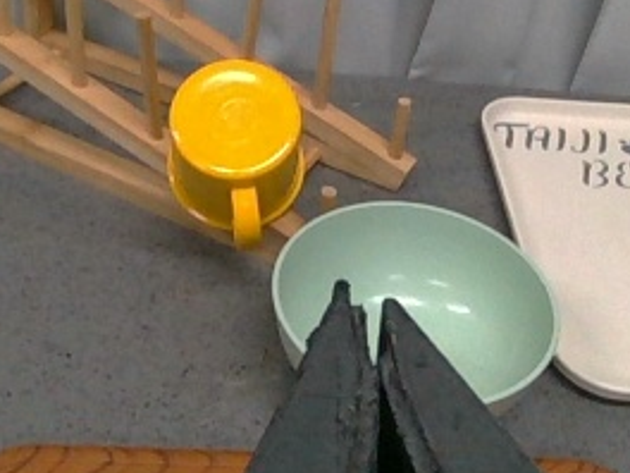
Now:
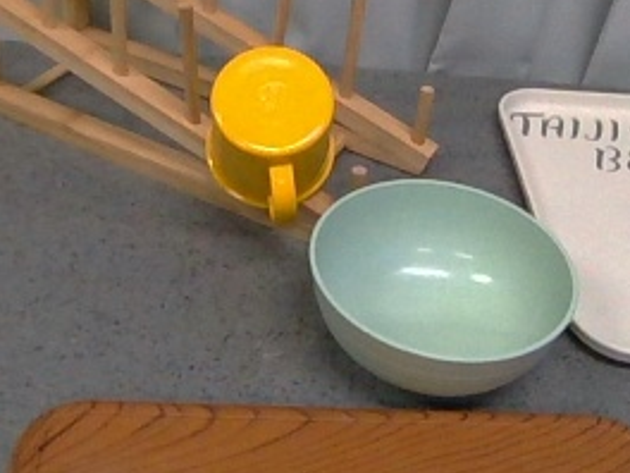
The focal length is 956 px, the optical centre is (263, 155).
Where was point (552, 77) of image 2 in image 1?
[539, 84]
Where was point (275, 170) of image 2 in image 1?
[238, 193]
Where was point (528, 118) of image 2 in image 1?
[512, 128]
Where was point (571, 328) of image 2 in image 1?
[554, 363]
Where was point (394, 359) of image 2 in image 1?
hidden
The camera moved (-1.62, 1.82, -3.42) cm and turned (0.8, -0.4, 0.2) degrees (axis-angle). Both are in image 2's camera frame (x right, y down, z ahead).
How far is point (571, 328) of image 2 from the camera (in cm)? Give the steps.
Match in image 1: (554, 363)
Lens distortion: small
With the camera's turn undone = (554, 363) rotated by (-0.8, 0.4, -0.2) degrees = (563, 376)
Parallax in y = 376 - 328 = 48 px
Pixels from centre = 376 - 155 = 221 px
Depth = (focal length * move down - pixels from centre * move ahead) / parallax = (956 * 1.82 - 221 * (-3.42)) / 48 = (1739.92 - (-755.82)) / 48 = 2495.74 / 48 = 52.0 cm
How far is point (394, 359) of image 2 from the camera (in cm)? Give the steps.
Match in image 1: hidden, so can't triangulate
Depth: about 44.6 cm
